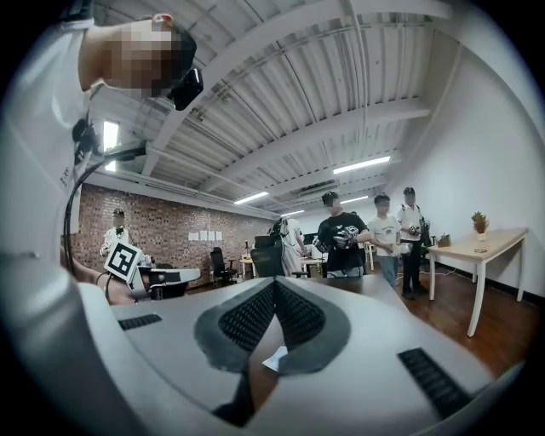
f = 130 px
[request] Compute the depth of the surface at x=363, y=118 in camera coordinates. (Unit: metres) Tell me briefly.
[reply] Close to 1.42 m.
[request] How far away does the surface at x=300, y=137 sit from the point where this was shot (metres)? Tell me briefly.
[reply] Estimated at 1.97 m.
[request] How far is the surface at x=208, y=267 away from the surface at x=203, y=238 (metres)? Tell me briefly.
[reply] Straight line: 0.93 m.
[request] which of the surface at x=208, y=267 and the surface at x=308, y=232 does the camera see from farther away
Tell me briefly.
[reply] Farther: the surface at x=308, y=232
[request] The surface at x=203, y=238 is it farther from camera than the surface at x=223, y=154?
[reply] yes
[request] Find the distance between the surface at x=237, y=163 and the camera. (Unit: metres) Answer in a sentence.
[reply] That's 2.71 m.
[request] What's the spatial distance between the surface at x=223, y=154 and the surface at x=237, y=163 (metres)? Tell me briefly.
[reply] approx 0.36 m
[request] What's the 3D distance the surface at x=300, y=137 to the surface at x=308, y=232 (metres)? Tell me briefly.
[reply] 4.53 m or so.
